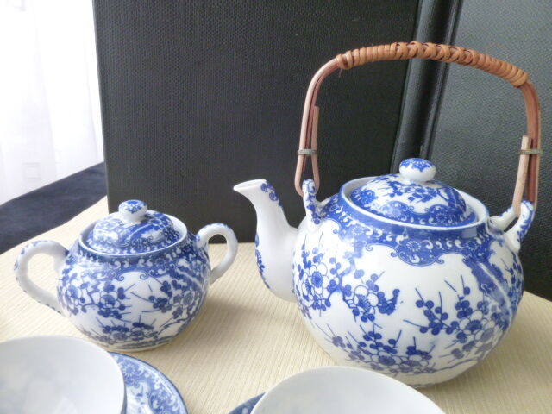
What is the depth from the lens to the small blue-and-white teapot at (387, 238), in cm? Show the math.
Edges: (412, 41), (412, 386)
Actual size parallel to the image plane ≈ 20.7 cm
Apparent size = 386 - 41 = 345 px
Focal length ≈ 400 px
Depth = focal length * actual size / apparent size = 400 * 20.7 / 345 = 24.0 cm
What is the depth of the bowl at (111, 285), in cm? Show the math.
Edges: (13, 264), (232, 264)
Actual size parallel to the image plane ≈ 14.4 cm
Apparent size = 232 - 13 = 219 px
Depth = focal length * actual size / apparent size = 400 * 14.4 / 219 = 26.3 cm
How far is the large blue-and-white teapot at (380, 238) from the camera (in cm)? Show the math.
Edges: (417, 41), (417, 388)
Actual size parallel to the image plane ≈ 20.7 cm
Apparent size = 388 - 41 = 347 px
Depth = focal length * actual size / apparent size = 400 * 20.7 / 347 = 23.9 cm
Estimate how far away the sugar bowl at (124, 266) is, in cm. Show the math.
Edges: (13, 264), (233, 263)
Actual size parallel to the image plane ≈ 14.4 cm
Apparent size = sqrt((233 - 13)^2 + (264 - 263)^2) = 220 px
Depth = focal length * actual size / apparent size = 400 * 14.4 / 220 = 26.2 cm
